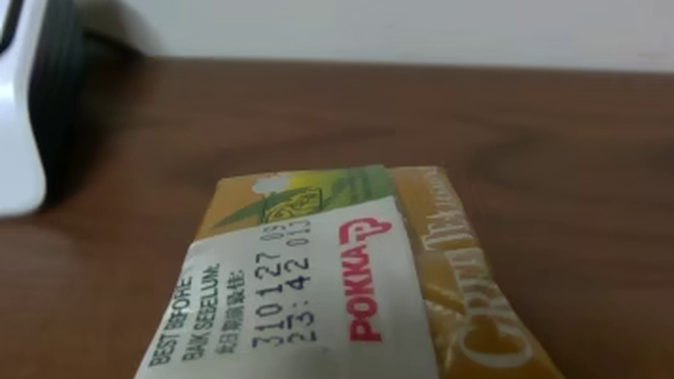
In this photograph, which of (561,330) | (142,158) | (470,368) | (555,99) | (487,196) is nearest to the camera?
(470,368)

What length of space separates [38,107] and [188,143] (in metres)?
0.077

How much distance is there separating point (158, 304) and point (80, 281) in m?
0.037

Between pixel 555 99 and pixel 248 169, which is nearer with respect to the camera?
pixel 248 169

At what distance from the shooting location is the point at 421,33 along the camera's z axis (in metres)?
0.355

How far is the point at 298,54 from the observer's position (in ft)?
1.212

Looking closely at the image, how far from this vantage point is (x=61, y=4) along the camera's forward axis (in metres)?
0.300

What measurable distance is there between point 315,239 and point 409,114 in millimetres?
252

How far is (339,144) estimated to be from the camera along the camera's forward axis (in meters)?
0.312

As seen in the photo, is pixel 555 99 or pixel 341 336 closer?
pixel 341 336

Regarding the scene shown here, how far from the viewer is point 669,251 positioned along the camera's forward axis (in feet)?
0.835

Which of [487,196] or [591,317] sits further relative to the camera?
[487,196]

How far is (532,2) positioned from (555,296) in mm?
177

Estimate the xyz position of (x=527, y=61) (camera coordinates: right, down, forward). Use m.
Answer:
(0.112, -0.075, 0.361)

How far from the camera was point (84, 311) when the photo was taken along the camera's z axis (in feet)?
0.773

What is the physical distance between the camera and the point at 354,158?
304 mm

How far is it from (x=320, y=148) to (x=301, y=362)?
24.9cm

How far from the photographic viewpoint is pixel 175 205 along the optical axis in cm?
28.0

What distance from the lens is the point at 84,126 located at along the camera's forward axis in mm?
327

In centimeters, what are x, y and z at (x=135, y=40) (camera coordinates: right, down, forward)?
(-12.3, -9.1, 37.2)

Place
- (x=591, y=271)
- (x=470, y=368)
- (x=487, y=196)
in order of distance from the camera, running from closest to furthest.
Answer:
(x=470, y=368)
(x=591, y=271)
(x=487, y=196)

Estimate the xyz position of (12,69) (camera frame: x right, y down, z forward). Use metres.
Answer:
(-0.131, -0.049, 0.245)

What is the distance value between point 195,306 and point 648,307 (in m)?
0.210
